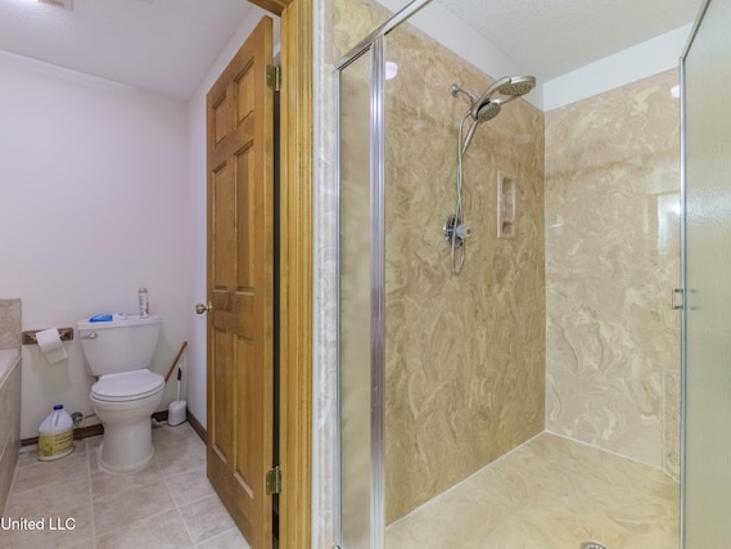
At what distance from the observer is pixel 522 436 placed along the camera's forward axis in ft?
6.36

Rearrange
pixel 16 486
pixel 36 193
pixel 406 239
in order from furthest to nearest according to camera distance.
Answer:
pixel 36 193 > pixel 16 486 > pixel 406 239

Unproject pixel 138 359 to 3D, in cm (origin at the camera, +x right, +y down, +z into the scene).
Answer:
(-143, 53, 223)

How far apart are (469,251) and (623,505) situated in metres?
1.26

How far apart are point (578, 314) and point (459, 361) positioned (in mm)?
876

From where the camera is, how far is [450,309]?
5.13ft

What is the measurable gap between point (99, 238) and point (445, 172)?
2210 millimetres

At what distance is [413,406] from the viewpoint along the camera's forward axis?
4.68 feet

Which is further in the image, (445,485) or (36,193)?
(36,193)

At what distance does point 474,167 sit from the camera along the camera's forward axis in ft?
5.41

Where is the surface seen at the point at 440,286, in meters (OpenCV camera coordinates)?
(0.33, 0.05, 1.52)

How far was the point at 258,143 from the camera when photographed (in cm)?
125

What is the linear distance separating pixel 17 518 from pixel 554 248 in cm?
286

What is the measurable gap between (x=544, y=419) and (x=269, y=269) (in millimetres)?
1869

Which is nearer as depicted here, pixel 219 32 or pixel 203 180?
pixel 219 32

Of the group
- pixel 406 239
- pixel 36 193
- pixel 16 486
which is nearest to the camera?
pixel 406 239

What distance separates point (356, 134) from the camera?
1120mm

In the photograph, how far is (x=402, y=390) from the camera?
139 cm

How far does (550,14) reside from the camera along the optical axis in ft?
5.07

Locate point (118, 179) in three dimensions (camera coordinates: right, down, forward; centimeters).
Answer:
(-161, -62, 233)

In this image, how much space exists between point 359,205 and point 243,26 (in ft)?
4.12

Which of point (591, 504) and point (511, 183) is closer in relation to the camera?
point (591, 504)

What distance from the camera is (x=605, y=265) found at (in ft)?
6.07
